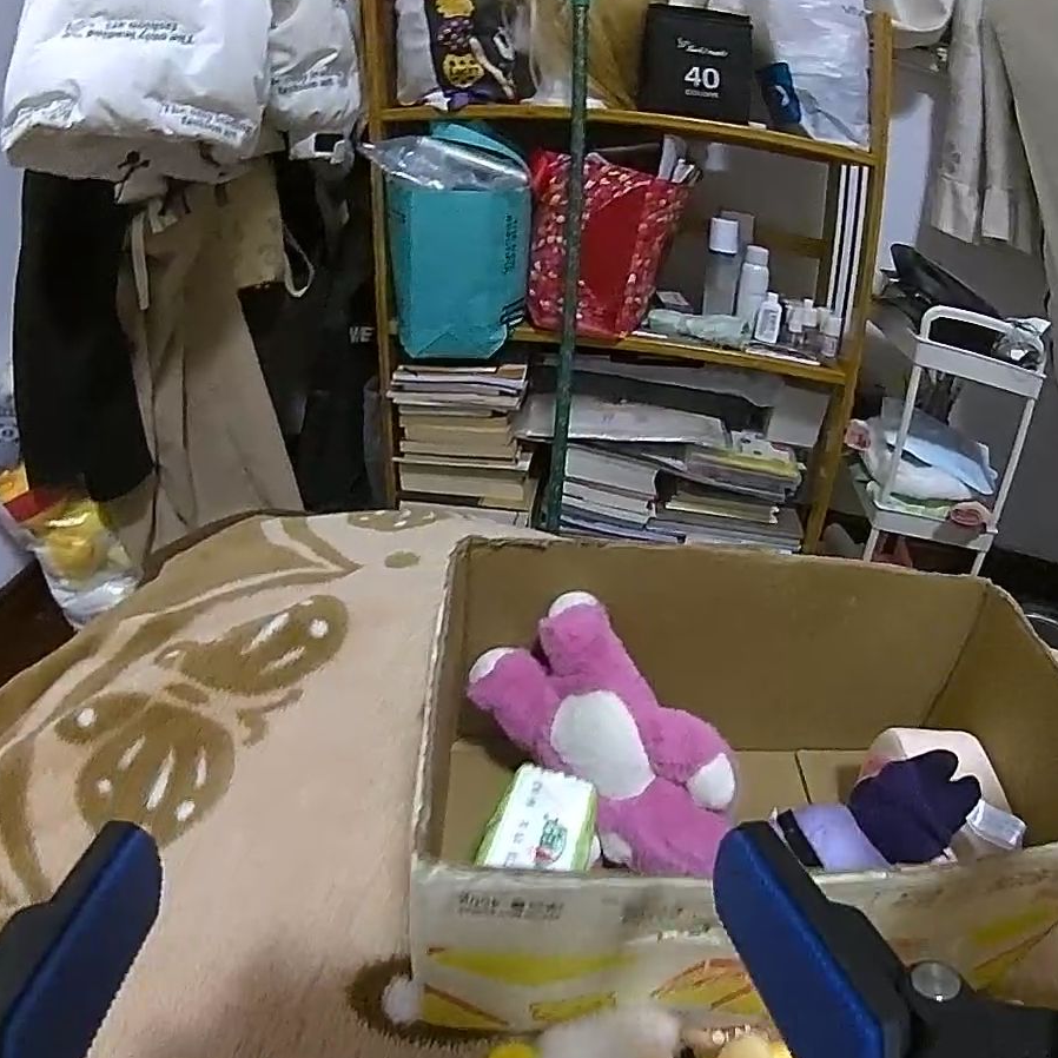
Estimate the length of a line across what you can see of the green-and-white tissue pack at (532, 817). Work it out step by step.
Physical size ≈ 3.0 cm
Opposite edges: (494, 816), (595, 821)
Size in the image = √((595 − 494)² + (821 − 816)²) = 101 px
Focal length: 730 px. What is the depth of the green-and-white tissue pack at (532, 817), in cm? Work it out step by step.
Distance = focal length × physical size / size in the image = 730 × 3.0 / 101 = 21.7 cm
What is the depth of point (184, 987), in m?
0.241
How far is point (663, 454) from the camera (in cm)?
103.5
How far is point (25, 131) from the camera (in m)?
0.478
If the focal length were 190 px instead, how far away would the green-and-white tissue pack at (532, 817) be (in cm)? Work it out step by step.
Distance = focal length × physical size / size in the image = 190 × 3.0 / 101 = 5.6 cm
